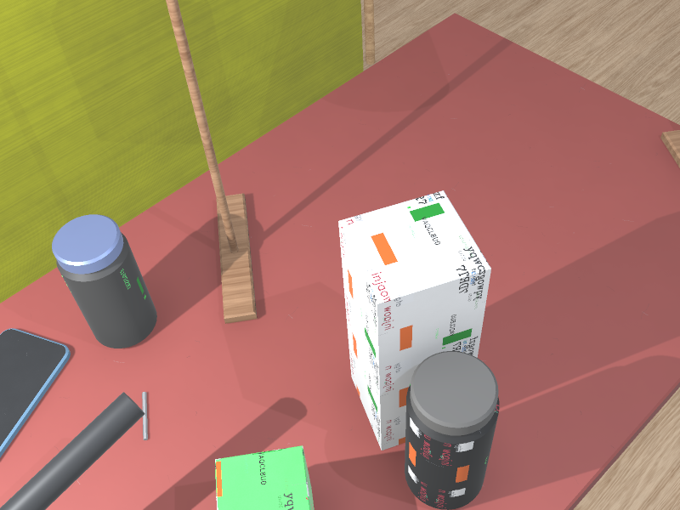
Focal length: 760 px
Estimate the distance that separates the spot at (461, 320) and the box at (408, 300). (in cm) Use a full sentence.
The real-world distance between the spot at (461, 320) and the box at (408, 300) is approximately 5.9 centimeters.
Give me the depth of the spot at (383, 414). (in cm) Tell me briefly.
The spot at (383, 414) is at a depth of 58.0 centimeters.
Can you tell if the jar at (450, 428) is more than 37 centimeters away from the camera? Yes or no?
Yes
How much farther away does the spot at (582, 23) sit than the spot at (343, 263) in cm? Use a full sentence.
Seen from the camera, the spot at (582, 23) lies further off than the spot at (343, 263) by about 179.7 centimeters.
